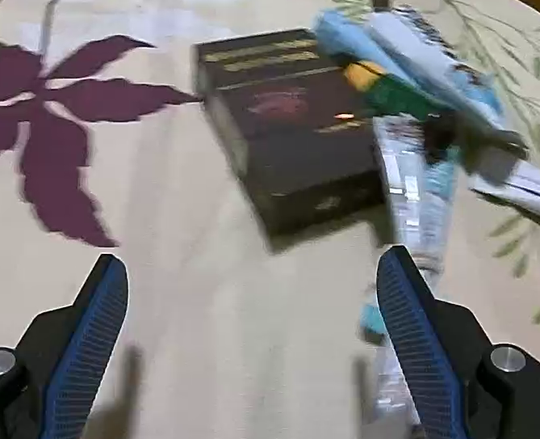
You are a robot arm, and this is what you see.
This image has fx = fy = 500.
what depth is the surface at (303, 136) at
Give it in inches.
Roughly 6.8 in from the viewpoint.

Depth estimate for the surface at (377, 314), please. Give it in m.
Its depth is about 0.156 m.

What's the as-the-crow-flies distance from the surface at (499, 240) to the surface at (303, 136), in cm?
The distance is about 8.9 cm.

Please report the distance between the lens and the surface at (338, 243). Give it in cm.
The surface at (338, 243) sits about 17.6 cm away.

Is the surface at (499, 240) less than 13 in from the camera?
Yes.

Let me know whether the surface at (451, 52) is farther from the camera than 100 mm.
Yes.

